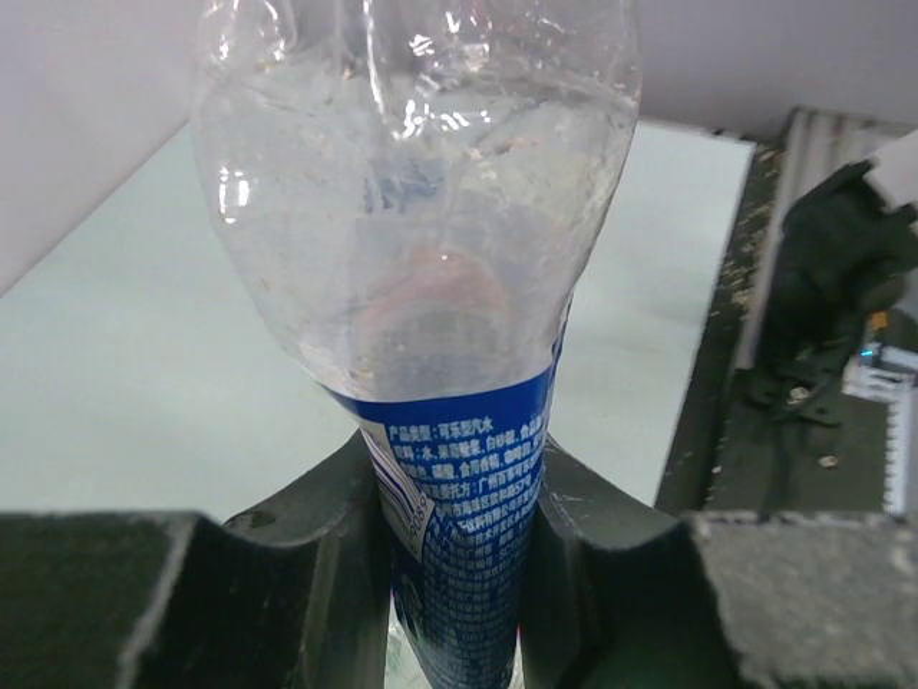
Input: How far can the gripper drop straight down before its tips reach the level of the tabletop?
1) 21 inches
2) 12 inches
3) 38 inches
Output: 2
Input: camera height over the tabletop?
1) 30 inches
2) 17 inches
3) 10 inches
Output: 2
